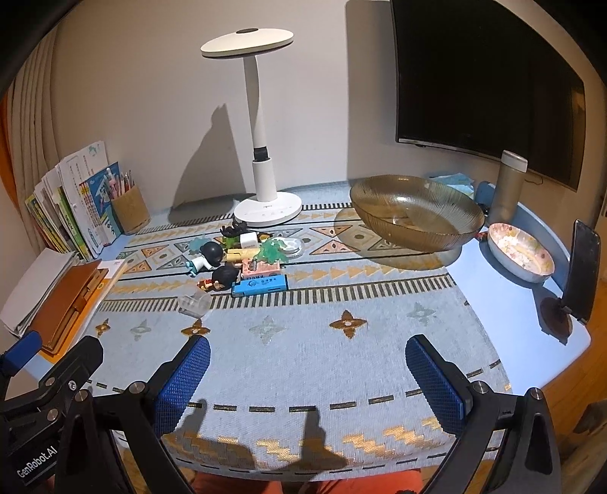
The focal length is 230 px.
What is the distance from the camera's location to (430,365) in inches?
3.13

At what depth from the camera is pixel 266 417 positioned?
195 millimetres

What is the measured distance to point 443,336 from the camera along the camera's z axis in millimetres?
247

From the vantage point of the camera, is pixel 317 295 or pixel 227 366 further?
pixel 317 295

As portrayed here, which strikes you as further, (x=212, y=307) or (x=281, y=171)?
(x=281, y=171)

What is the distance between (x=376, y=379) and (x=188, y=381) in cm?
19.7

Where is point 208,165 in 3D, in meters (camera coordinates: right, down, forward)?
(-0.256, -0.275, 0.536)

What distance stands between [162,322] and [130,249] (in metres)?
0.310

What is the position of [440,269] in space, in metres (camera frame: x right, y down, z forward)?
(0.220, 0.001, 0.340)

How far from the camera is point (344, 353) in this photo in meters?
0.248

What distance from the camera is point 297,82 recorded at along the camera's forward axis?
0.414 m

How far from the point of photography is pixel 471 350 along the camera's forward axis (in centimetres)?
22.4

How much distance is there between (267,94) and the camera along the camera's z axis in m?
0.430

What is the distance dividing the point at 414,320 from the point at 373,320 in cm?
5.4

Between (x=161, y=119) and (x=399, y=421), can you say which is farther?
(x=161, y=119)

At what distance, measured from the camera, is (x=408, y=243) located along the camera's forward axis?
1.106ft

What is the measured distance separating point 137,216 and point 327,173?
0.540 m

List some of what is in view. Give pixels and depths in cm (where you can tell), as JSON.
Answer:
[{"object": "floral dish", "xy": [520, 253]}, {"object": "blue box", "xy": [260, 285], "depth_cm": 32.5}, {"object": "stand", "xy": [556, 319]}, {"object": "clear cube", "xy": [194, 302]}, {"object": "empty amber glass bowl", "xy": [415, 213]}, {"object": "tumbler", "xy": [507, 190]}]
